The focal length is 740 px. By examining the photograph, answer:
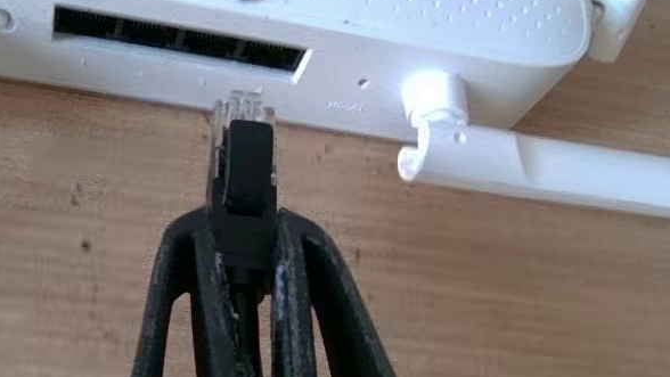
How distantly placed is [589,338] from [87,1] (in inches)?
5.38

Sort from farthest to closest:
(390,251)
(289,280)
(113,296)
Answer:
(390,251), (113,296), (289,280)

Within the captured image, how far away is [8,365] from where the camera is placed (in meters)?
0.133

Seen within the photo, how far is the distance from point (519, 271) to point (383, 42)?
6.5 centimetres

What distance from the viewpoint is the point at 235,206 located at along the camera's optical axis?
11.7 cm

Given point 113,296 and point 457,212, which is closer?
point 113,296

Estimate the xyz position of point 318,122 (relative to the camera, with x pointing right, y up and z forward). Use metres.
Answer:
(-0.005, 0.016, 0.188)

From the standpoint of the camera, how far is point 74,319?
5.63 inches

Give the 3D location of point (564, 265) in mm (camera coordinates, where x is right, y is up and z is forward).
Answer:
(54, -19, 195)

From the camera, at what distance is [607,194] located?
0.178 metres

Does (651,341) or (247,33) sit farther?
(651,341)

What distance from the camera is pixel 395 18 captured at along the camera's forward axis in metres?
0.168

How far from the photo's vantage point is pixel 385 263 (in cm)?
17.8

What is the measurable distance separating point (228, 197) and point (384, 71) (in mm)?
70

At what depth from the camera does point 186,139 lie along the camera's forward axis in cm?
17.6

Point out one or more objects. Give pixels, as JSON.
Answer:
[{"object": "ethernet cable", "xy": [244, 170]}]

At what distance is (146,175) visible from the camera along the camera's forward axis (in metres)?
0.167

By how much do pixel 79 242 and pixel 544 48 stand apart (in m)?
0.111
